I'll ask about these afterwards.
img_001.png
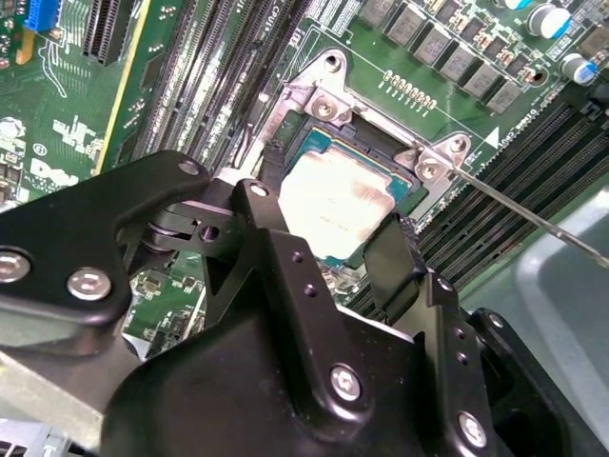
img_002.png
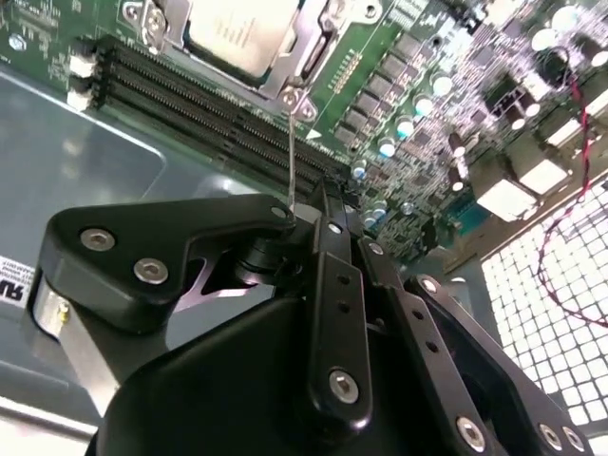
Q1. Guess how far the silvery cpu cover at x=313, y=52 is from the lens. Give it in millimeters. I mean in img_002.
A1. The depth is 171 mm.

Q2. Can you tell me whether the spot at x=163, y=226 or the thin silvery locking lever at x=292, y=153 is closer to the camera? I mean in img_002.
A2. It's the spot at x=163, y=226.

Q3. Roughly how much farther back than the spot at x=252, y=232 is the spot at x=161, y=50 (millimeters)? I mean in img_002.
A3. It's 80 mm farther away.

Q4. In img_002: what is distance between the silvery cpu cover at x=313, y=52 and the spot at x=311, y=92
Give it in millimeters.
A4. Around 21 mm, point to point.

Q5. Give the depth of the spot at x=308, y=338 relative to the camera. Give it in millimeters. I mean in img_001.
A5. 66 mm or so.

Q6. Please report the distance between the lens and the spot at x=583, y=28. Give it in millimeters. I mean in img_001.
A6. Estimated at 116 mm.

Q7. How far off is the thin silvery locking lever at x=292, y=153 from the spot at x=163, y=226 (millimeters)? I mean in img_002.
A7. Close to 133 mm.

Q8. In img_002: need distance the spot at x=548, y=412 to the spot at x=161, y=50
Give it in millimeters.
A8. 202 mm

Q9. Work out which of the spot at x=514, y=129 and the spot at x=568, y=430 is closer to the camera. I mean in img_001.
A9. The closer one is the spot at x=568, y=430.

